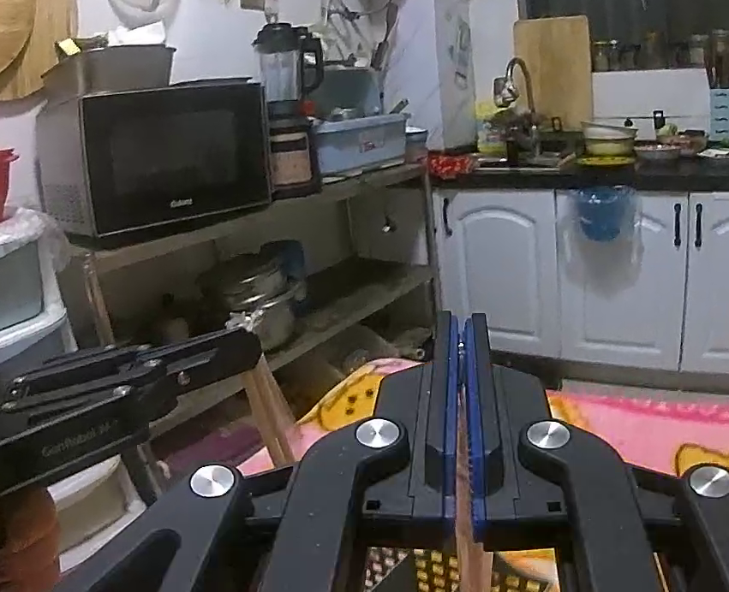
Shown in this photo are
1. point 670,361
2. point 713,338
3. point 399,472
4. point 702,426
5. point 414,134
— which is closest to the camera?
point 399,472

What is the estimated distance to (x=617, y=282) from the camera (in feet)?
4.86

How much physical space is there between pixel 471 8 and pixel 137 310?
177.2 centimetres

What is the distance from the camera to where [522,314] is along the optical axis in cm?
172.9

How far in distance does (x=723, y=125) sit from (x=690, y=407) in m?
1.46

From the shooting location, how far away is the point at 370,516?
0.08m

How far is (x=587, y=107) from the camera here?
70.97 inches

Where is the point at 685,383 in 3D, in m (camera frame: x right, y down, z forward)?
(1.006, 0.325, 1.455)

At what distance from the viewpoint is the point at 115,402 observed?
163mm

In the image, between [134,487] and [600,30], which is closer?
[134,487]

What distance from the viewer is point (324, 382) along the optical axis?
1.52 metres

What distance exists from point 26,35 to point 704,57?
7.195ft

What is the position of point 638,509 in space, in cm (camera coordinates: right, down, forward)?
(3.6, 3.2, 6.2)

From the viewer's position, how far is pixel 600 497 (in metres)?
0.07

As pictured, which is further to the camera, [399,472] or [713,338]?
[713,338]

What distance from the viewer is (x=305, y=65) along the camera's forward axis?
128.7 centimetres

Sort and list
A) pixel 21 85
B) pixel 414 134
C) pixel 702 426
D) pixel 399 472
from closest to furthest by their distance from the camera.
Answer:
1. pixel 399 472
2. pixel 702 426
3. pixel 21 85
4. pixel 414 134

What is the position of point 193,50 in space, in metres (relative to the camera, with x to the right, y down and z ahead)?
(-0.530, -0.686, 1.365)

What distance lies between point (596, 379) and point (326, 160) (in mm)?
1132

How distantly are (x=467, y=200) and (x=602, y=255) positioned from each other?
483 mm

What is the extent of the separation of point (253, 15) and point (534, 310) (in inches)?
53.13

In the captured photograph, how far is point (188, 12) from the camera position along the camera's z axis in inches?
51.97

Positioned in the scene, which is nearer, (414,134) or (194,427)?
(194,427)
